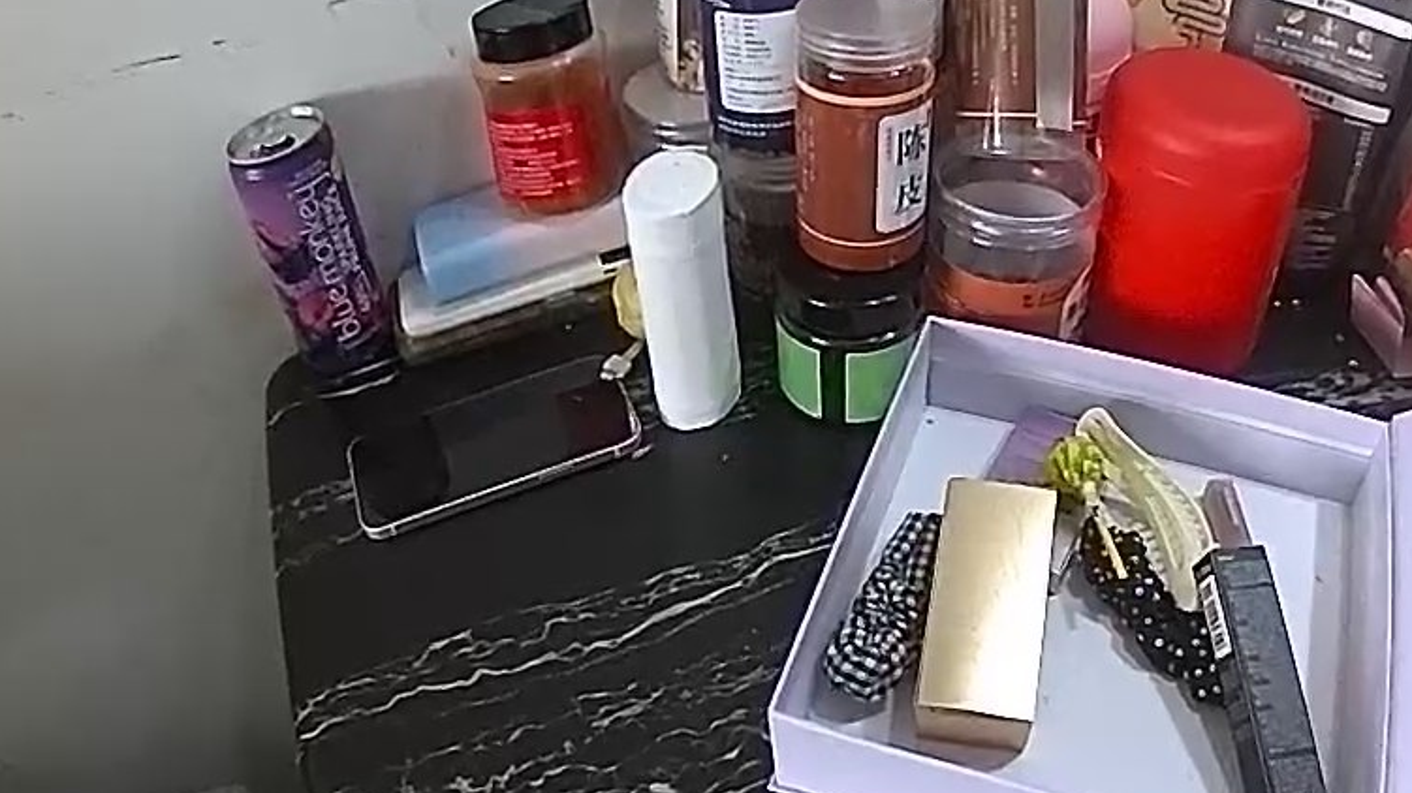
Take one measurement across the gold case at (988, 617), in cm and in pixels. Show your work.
Physical size ≈ 4.5 cm
Opposite edges: (925, 608), (1044, 625)
Apparent size = sqrt((1044 - 925)^2 + (625 - 608)^2) = 120 px
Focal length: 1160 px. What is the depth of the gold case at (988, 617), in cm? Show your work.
Depth = focal length * physical size / apparent size = 1160 * 4.5 / 120 = 43.5 cm
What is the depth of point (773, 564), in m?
0.506
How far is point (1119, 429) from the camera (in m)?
0.497
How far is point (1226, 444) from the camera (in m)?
0.515
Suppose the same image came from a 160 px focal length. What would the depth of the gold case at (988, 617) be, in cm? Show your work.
Depth = focal length * physical size / apparent size = 160 * 4.5 / 120 = 6.0 cm
